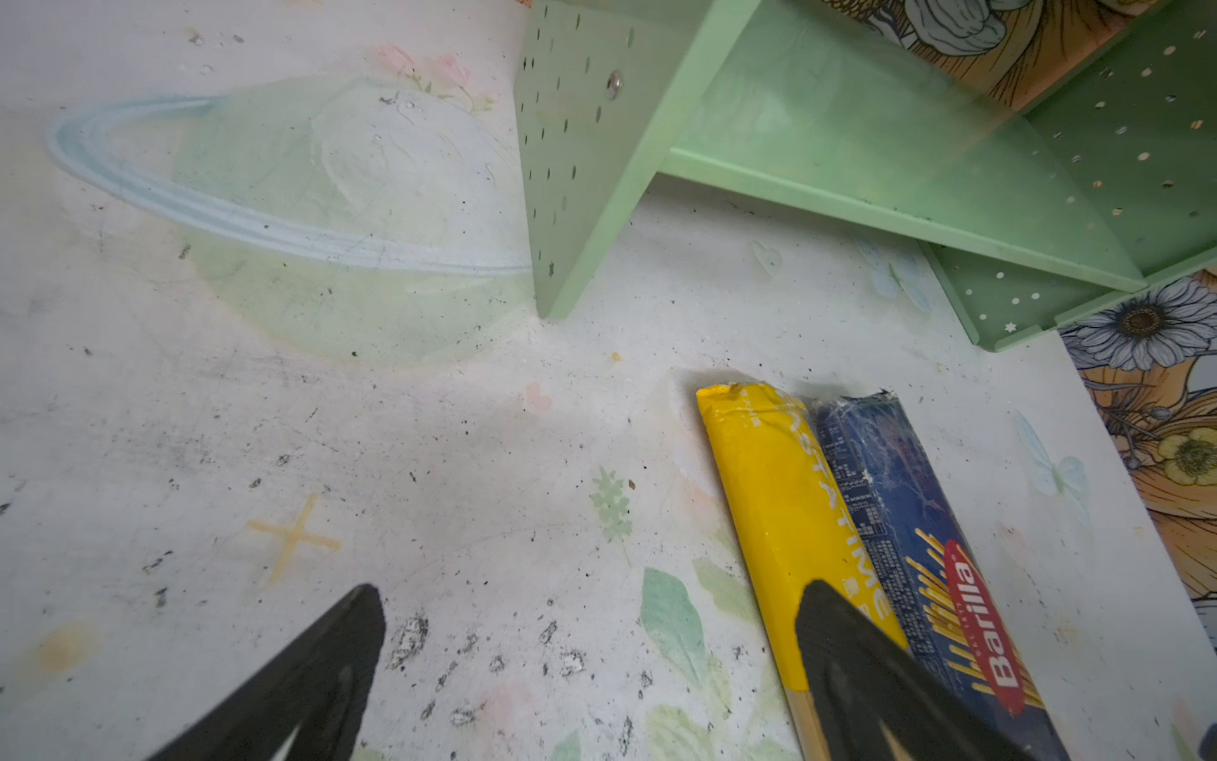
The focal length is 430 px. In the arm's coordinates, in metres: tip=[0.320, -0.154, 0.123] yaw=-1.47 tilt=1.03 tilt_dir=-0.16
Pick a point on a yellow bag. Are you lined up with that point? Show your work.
Yellow bag: at (776, 500)
Spot straight below the gripper: (487, 619)
Offset right in the image ≈ 0.146 m
Offset up in the image ≈ 0.052 m
Image right, in the arm's axes = (cos(yaw), sin(yaw)) = (cos(-1.47), sin(-1.47)) = (0.101, -0.995)
Image up, in the arm's axes = (-sin(yaw), cos(yaw)) = (0.995, 0.101)
Move = offset right × image right + offset up × image up = 0.146 × (0.101, -0.995) + 0.052 × (0.995, 0.101) = (0.066, -0.140) m
Goal = tip + move = (0.320, -0.154) + (0.066, -0.140) = (0.386, -0.294) m
Length of the move = √(0.066² + (-0.140)²) = 0.155 m
Lined up (within 0.02 m)? 0.155 ≥ 0.02, so no
